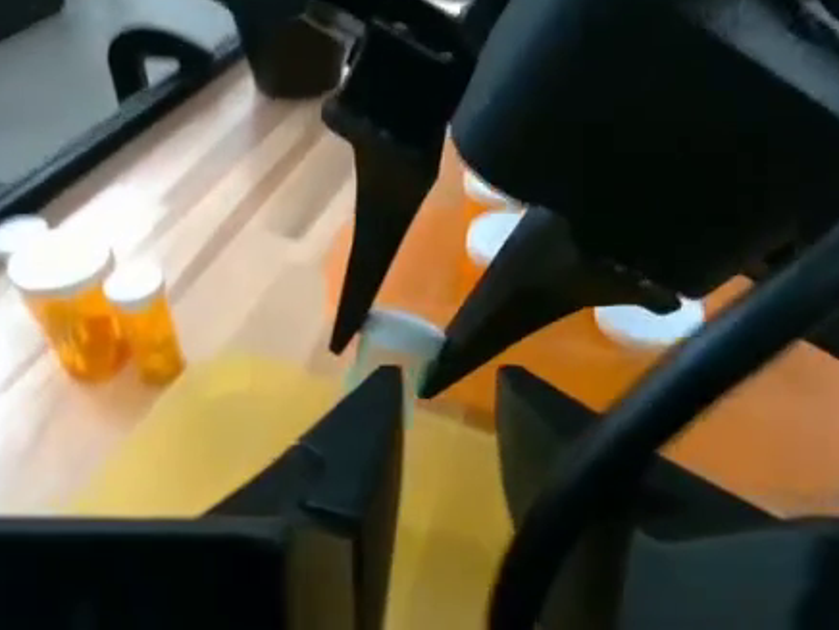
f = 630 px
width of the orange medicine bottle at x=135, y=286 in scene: 0.023 m
